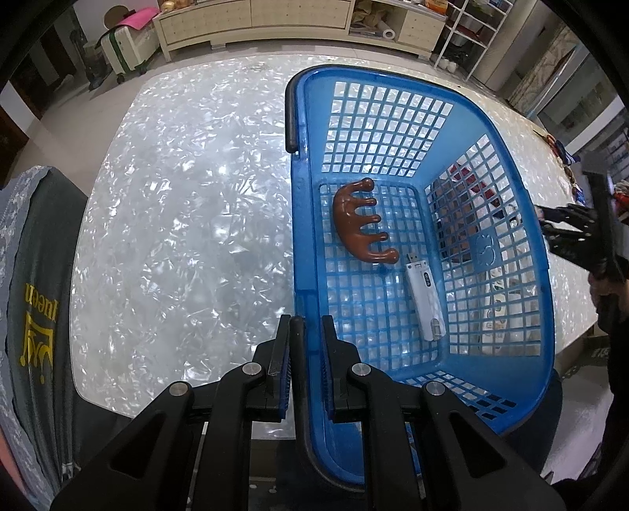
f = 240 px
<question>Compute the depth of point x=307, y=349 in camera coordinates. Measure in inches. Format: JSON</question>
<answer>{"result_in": 4.0}</answer>
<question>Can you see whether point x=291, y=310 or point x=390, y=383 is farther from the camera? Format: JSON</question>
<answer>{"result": "point x=291, y=310"}</answer>
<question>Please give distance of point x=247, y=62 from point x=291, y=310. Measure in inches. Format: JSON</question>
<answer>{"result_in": 17.6}</answer>
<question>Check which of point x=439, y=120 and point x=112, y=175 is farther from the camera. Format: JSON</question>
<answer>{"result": "point x=112, y=175"}</answer>
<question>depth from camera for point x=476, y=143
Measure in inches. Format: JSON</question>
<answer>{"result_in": 6.8}</answer>
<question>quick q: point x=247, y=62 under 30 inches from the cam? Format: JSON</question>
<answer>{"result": true}</answer>
